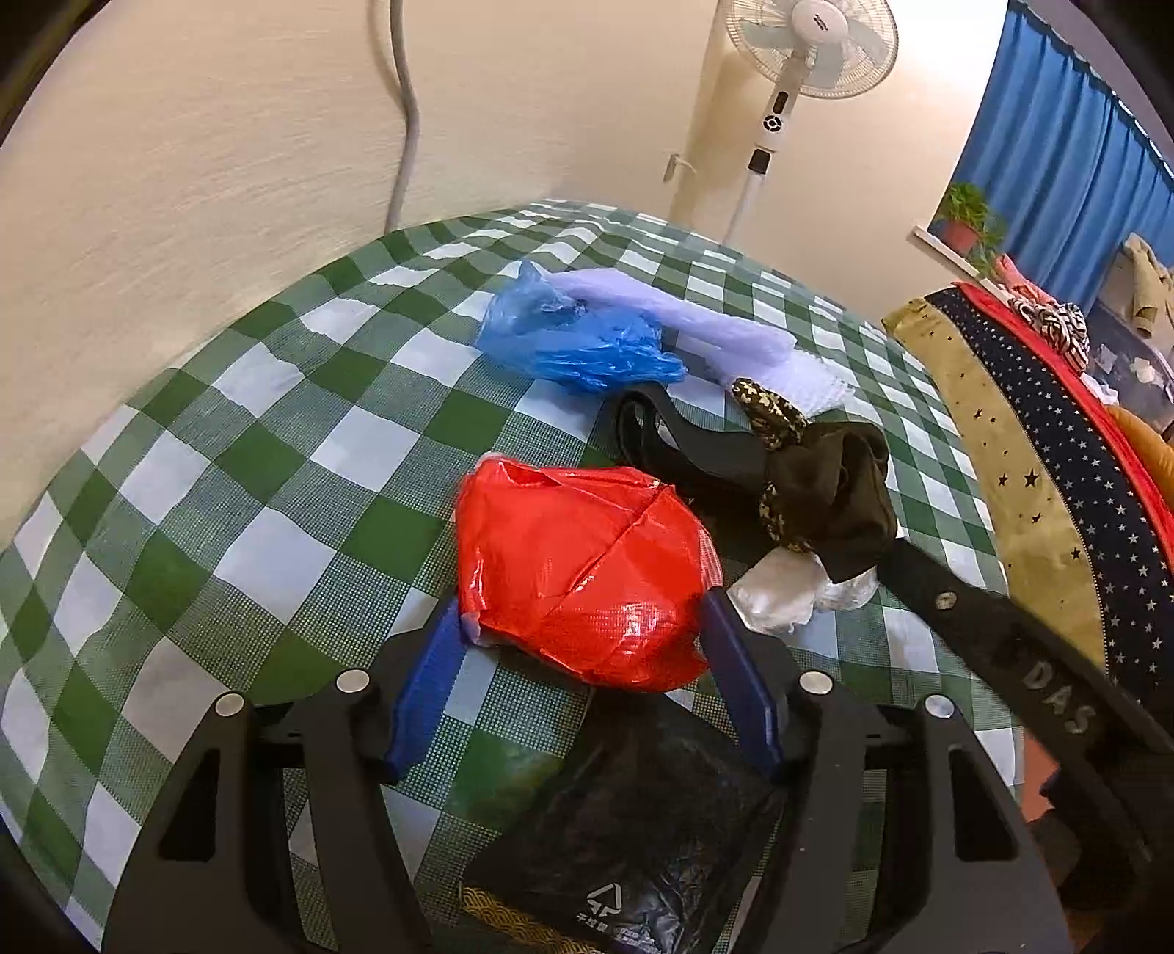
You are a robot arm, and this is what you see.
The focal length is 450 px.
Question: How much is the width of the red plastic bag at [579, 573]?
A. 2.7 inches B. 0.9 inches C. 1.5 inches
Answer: A

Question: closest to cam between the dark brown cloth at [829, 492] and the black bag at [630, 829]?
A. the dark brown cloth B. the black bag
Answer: B

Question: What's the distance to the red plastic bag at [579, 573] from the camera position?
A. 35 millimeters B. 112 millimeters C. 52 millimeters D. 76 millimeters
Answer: B

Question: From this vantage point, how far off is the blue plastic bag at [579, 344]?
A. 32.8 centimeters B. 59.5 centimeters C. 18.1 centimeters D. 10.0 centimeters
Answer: C

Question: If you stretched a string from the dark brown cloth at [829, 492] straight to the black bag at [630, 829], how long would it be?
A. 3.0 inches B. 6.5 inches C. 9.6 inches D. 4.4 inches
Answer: D

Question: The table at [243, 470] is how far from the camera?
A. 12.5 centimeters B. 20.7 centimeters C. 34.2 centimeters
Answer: A

